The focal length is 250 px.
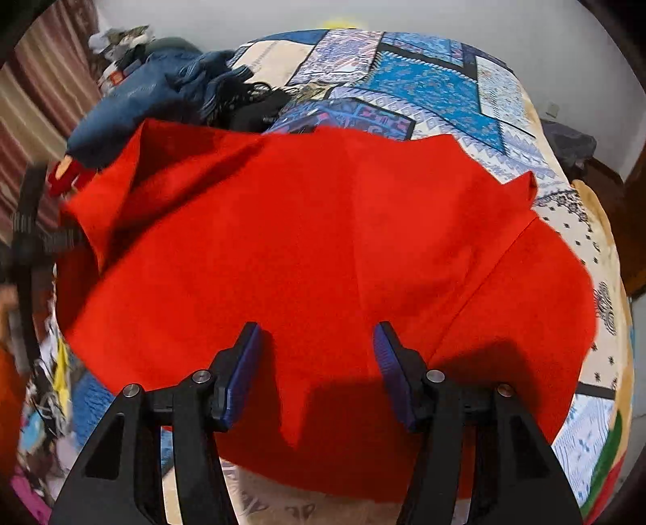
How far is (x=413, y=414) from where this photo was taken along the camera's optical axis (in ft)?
0.201

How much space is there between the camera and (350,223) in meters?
0.151

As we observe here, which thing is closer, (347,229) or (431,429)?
(431,429)

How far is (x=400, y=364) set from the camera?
8.2cm

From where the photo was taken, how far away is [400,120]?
253 millimetres

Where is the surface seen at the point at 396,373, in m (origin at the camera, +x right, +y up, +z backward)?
(0.030, -0.039, -0.082)

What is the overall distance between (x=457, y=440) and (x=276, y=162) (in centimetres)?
20.5

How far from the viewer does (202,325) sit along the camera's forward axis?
128mm

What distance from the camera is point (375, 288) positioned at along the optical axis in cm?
12.8

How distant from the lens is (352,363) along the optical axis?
11.4cm

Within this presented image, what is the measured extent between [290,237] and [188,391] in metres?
0.107

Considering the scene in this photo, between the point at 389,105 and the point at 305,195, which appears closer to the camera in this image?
the point at 305,195

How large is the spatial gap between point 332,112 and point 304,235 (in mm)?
202

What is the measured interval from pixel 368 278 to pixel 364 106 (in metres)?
0.246

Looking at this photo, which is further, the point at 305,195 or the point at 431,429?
the point at 305,195

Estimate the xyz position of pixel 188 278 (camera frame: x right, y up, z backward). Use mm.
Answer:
(-80, -7, -144)

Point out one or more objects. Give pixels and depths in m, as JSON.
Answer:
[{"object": "bed", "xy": [452, 81], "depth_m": 0.335}]

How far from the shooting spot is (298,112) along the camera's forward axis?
0.913 ft
